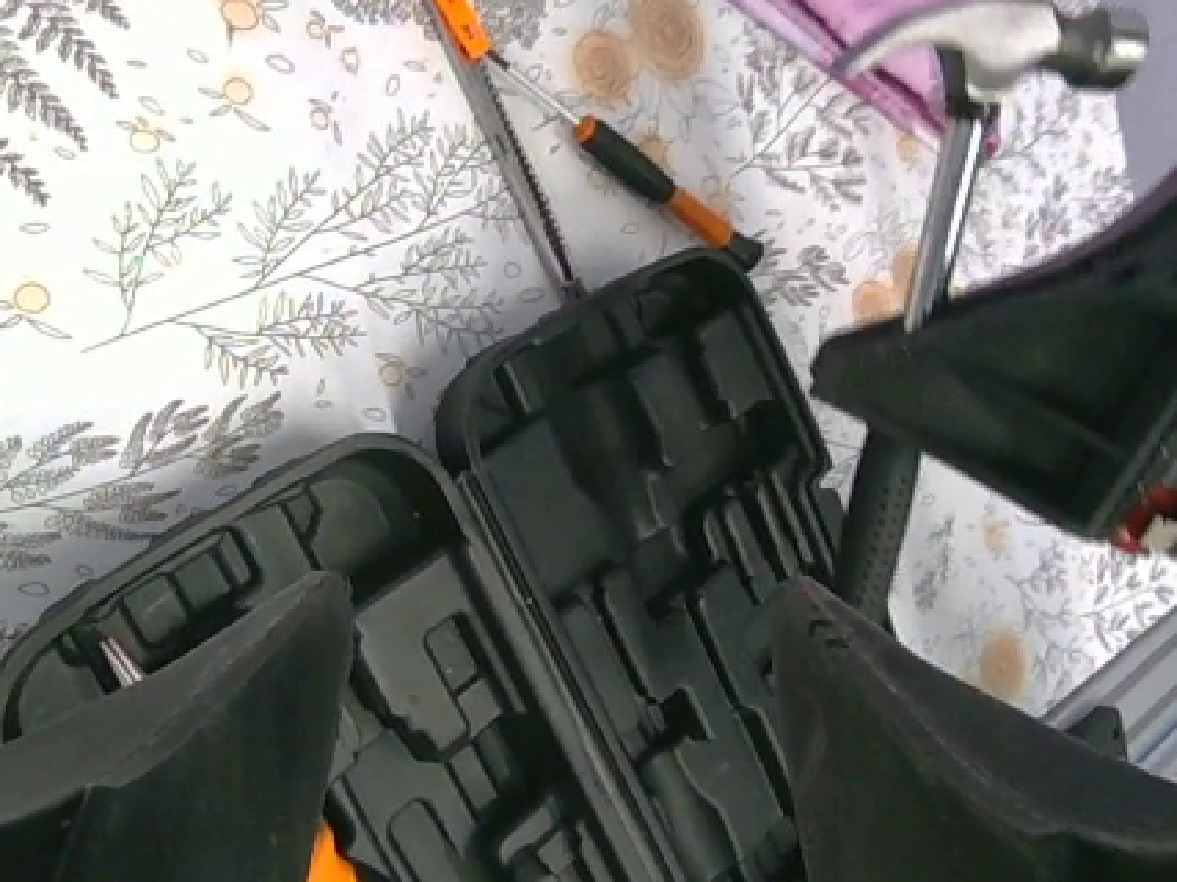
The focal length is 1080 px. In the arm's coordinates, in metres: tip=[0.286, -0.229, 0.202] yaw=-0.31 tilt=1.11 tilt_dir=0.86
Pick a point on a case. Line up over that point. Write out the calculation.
Case: pixel (560, 767)
Going straight down, the gripper lands at: (158, 574)
Offset right in the image ~ 0.125 m
Offset up in the image ~ -0.063 m
Image right, in the arm's axes = (cos(yaw), sin(yaw)) = (cos(-0.31), sin(-0.31)) = (0.952, -0.305)
Image up, in the arm's axes = (-sin(yaw), cos(yaw)) = (0.305, 0.952)
Move = offset right * image right + offset up * image up = 0.125 * (0.952, -0.305) + (-0.063) * (0.305, 0.952) = (0.100, -0.098) m
New position = tip + move = (0.286, -0.229) + (0.100, -0.098) = (0.386, -0.327) m
Distance to move = sqrt(0.100**2 + (-0.098)**2) = 0.140 m
Lined up before the move (within 0.02 m)? 0.140 >= 0.02, so no
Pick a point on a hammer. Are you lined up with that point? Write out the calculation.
Hammer: pixel (996, 37)
Going straight down, the gripper lands at: (158, 574)
Offset right in the image ~ 0.135 m
Offset up in the image ~ 0.127 m
Image right, in the arm's axes = (cos(yaw), sin(yaw)) = (cos(-0.31), sin(-0.31)) = (0.952, -0.305)
Image up, in the arm's axes = (-sin(yaw), cos(yaw)) = (0.305, 0.952)
Move = offset right * image right + offset up * image up = 0.135 * (0.952, -0.305) + 0.127 * (0.305, 0.952) = (0.167, 0.080) m
New position = tip + move = (0.286, -0.229) + (0.167, 0.080) = (0.453, -0.149) m
Distance to move = sqrt(0.167**2 + 0.080**2) = 0.185 m
Lined up (within 0.02 m)? 0.185 >= 0.02, so no
